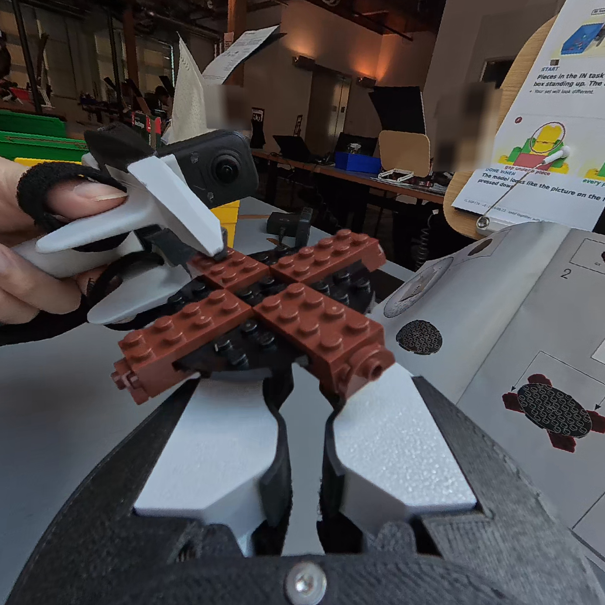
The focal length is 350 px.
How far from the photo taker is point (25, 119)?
1.35 m

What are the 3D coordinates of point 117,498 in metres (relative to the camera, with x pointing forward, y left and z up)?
(0.063, 0.035, -0.037)

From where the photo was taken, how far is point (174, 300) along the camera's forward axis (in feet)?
0.35

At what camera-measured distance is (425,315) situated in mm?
286

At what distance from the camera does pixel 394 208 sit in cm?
212.6

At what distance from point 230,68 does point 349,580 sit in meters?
1.26

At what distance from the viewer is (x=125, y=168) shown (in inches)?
5.91

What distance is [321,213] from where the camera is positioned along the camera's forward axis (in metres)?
3.64

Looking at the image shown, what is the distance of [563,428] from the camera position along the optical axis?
0.22m

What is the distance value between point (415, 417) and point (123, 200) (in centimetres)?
14.4

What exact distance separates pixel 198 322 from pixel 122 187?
104 millimetres

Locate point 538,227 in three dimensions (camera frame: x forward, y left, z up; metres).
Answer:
(0.253, -0.168, 0.051)

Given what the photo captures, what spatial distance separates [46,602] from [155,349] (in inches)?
1.96

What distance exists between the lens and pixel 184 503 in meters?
0.06

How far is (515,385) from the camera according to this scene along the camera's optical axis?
0.24 metres

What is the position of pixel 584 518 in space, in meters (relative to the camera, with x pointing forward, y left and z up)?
(0.197, -0.173, -0.134)
